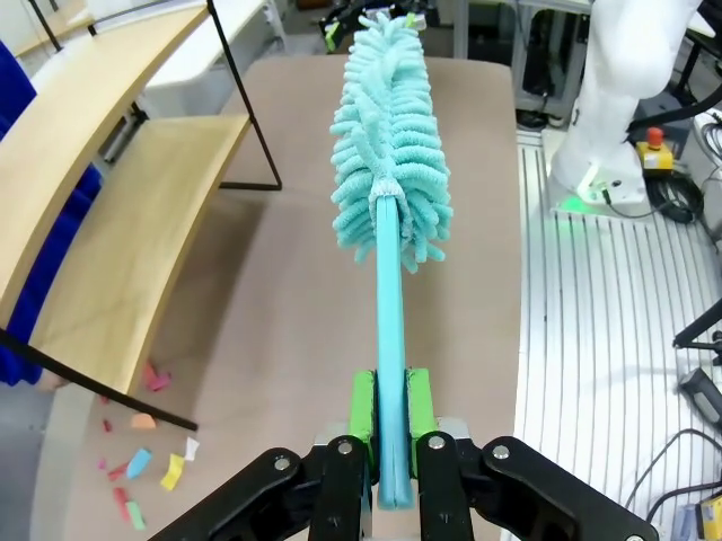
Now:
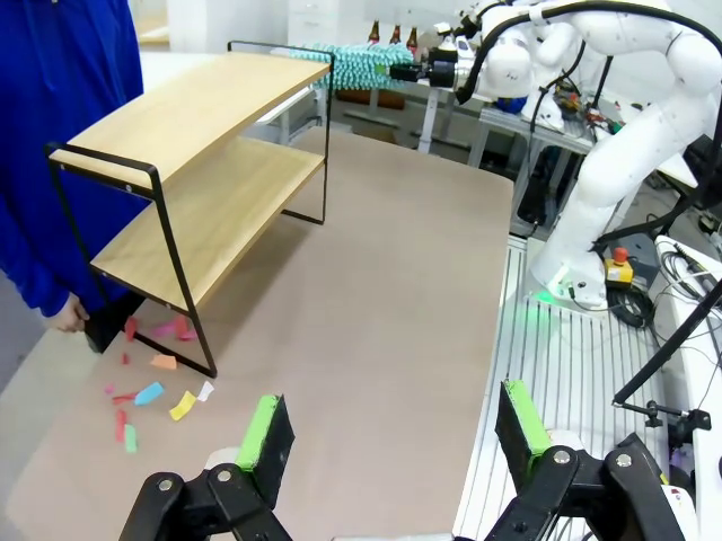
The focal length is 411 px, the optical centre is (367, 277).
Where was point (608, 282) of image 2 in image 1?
[646, 172]
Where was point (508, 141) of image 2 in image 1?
[493, 10]
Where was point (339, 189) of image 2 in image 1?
[295, 135]
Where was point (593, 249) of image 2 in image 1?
[626, 140]
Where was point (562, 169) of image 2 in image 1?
[560, 30]
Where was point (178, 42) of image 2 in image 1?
[102, 15]
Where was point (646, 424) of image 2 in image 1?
[714, 362]
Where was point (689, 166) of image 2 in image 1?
[699, 14]
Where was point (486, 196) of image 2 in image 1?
[480, 94]
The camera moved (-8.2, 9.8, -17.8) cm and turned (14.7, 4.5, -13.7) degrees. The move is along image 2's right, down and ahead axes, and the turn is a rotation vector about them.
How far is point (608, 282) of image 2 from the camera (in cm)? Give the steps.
Match in image 1: (646, 172)
Lens distortion: too large to triangulate
Estimated depth ≈ 99.0 cm
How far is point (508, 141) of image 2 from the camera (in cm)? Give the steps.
Match in image 1: (493, 10)
Lens distortion: too large to triangulate
Estimated depth ≈ 274.2 cm
